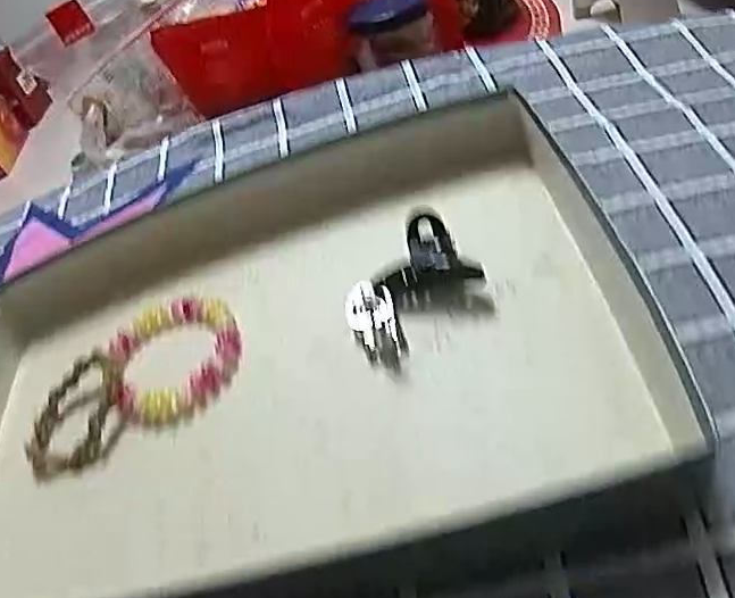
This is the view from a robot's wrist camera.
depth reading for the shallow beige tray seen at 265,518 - 22.1 cm
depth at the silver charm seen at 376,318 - 26.7 cm
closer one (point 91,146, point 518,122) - point 518,122
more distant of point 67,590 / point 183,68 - point 183,68
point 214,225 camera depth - 33.8 cm
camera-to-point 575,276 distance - 25.8 cm
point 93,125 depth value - 75.4 cm
